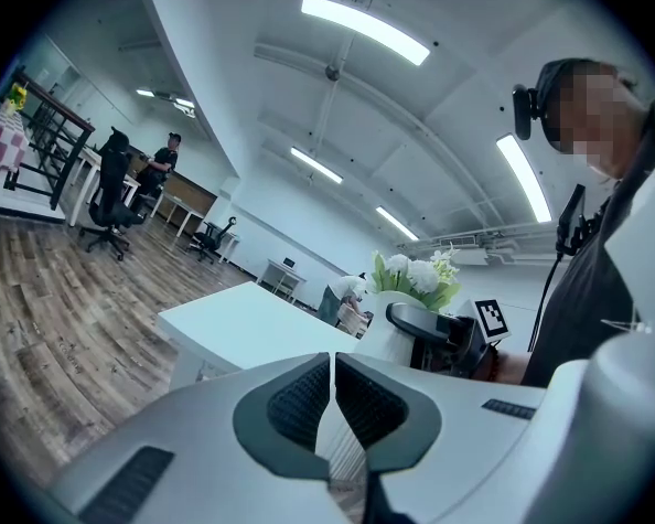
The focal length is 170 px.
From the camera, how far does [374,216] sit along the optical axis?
4.562 m

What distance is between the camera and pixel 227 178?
13.352ft

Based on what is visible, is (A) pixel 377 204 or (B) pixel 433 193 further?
(A) pixel 377 204

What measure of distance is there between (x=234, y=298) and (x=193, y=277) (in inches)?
93.39

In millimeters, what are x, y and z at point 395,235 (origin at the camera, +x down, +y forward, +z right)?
(-814, 4811, 2052)

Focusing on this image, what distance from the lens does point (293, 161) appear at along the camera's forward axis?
4.105m

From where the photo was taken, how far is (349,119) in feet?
8.158

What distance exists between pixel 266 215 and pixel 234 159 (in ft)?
5.475

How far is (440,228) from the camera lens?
3682mm

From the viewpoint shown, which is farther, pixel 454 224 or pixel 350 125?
pixel 454 224

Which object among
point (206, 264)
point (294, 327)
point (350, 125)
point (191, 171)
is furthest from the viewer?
point (191, 171)

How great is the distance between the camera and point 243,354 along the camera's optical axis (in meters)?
0.253

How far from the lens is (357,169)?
3.475 m

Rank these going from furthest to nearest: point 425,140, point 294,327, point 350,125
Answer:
point 350,125, point 425,140, point 294,327

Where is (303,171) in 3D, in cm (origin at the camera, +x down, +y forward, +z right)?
(-245.6, 420.0, -64.4)

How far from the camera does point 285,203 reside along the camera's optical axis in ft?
14.753

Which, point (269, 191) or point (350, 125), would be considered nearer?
point (350, 125)

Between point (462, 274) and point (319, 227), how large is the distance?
3890 mm

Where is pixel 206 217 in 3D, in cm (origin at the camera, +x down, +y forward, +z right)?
(-125.7, 402.2, -337.0)

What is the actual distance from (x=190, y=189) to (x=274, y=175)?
251.4cm

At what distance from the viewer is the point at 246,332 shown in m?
0.335

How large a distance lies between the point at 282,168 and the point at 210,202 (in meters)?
2.298

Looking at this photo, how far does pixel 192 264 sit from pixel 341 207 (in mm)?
3959
